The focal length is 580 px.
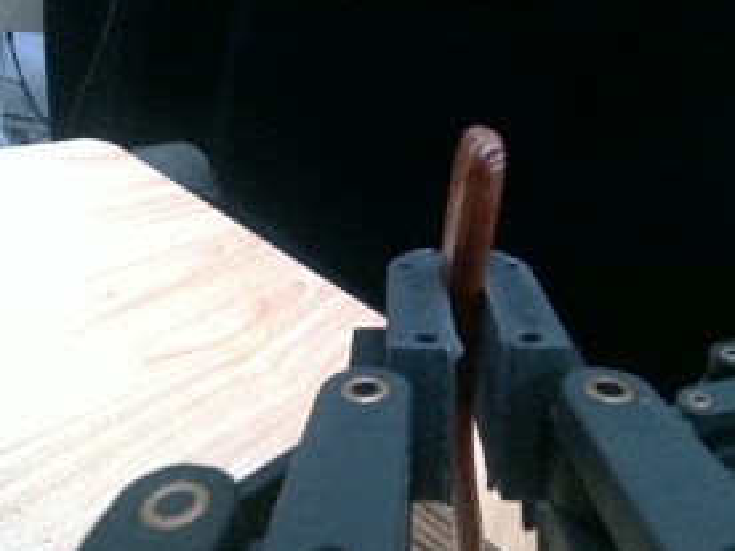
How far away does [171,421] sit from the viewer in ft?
0.96

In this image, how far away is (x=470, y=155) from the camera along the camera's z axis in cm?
9.1

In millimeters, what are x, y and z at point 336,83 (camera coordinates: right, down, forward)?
(-64, -411, 1233)

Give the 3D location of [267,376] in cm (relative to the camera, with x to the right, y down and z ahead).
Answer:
(-5.8, 5.9, 34.3)

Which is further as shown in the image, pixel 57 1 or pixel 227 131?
pixel 227 131

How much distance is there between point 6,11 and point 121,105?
0.35 meters

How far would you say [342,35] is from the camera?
119.4 cm

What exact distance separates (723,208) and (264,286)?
0.81 m

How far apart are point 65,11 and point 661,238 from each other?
4.035ft

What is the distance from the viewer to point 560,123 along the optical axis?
1.00 meters

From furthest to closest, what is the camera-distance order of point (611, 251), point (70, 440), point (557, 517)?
point (611, 251) → point (70, 440) → point (557, 517)

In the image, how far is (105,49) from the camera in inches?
48.55

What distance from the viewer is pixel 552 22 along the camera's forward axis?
37.70 inches

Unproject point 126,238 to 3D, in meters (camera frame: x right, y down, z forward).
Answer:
(-0.166, -0.026, 0.407)

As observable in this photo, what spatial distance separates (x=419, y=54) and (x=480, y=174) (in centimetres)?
110.3

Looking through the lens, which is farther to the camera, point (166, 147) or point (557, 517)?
point (166, 147)

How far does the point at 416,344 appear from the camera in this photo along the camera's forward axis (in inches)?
3.13

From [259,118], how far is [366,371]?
54.47 inches

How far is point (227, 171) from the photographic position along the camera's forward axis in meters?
1.49

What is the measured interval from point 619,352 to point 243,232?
32.75 inches

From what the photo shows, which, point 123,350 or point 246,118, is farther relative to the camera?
point 246,118

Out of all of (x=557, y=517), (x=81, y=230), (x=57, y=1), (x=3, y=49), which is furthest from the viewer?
(x=3, y=49)

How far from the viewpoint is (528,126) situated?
3.375 ft
